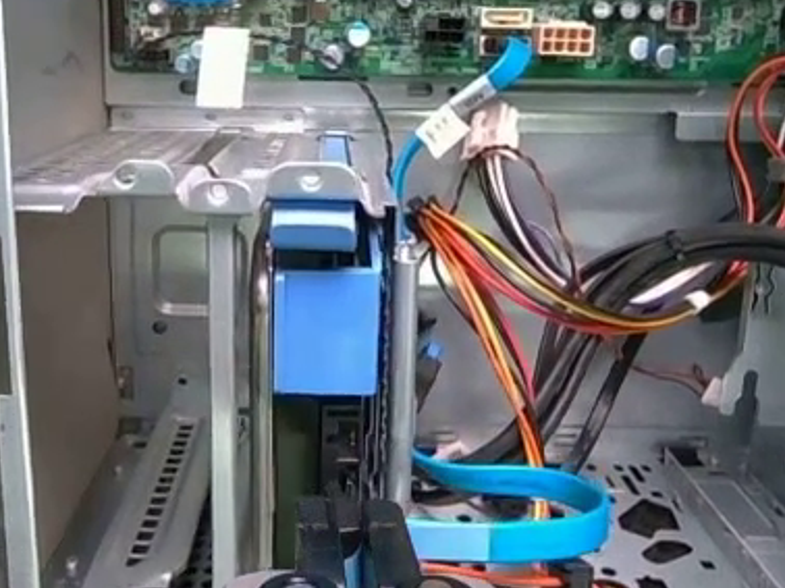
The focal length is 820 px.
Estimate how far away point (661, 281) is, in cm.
26.5
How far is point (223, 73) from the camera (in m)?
0.23
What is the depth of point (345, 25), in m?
0.29
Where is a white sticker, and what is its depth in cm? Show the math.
Pixel: (223, 67)
Edge pixels: (219, 106), (226, 28)
Apparent span = √((226 − 219)² + (106 − 28)²) = 78 px
Real span ≈ 2.3 cm
Distance from the camera = focal length × real span / apparent span = 820 × 2.3 / 78 = 24.2 cm
